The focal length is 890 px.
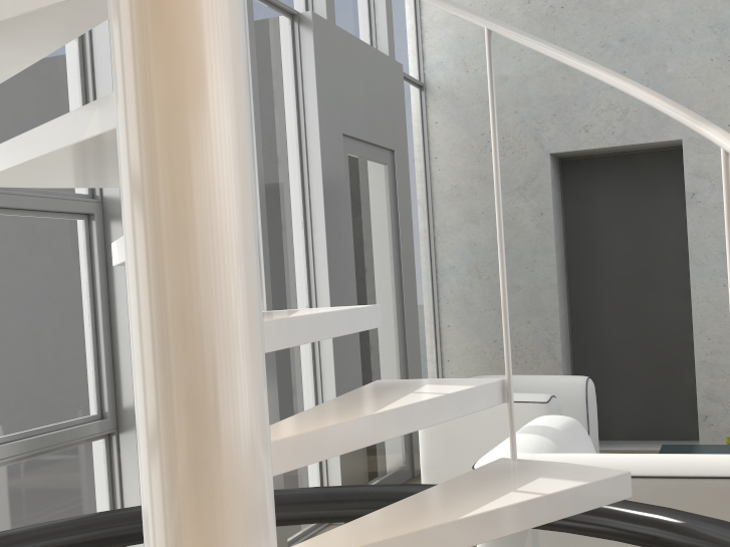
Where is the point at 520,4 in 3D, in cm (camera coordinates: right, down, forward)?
(110, -191, 630)

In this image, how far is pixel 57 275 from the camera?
3038 mm

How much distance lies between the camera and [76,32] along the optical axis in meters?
1.66

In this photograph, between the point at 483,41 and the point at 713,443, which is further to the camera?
the point at 483,41

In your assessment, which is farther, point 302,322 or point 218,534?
point 302,322

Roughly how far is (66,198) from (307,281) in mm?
1821

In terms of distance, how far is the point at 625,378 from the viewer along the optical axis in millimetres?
6379

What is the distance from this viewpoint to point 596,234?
6.45 meters

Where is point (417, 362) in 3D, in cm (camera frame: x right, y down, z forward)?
(35, 59, 585)

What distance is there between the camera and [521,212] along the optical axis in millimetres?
6313

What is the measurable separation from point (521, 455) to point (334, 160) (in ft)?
8.47

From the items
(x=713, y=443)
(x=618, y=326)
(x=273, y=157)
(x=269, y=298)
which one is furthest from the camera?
(x=618, y=326)

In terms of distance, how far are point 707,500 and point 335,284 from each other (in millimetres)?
2707

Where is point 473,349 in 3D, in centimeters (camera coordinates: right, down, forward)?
(79, 56, 647)

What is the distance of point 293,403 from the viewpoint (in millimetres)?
4489

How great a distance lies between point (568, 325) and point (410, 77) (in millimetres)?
2146

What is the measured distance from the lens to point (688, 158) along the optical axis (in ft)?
19.2

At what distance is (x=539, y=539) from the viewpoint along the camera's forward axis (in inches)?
99.7

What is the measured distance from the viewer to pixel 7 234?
2851mm

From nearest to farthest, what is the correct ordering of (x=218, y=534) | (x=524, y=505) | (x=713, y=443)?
(x=218, y=534)
(x=524, y=505)
(x=713, y=443)

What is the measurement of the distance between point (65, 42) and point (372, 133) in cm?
373

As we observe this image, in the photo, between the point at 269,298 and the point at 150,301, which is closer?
the point at 150,301

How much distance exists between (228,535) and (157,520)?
0.35ft
